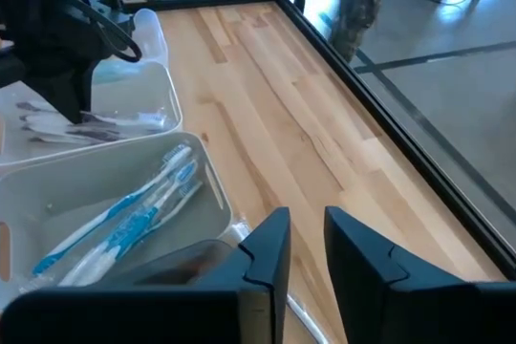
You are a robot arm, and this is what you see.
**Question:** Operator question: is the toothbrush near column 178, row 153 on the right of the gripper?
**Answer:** no

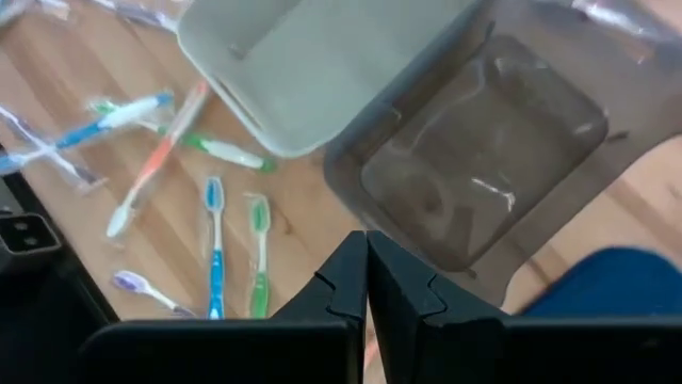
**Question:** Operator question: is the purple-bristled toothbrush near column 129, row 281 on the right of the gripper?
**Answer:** no

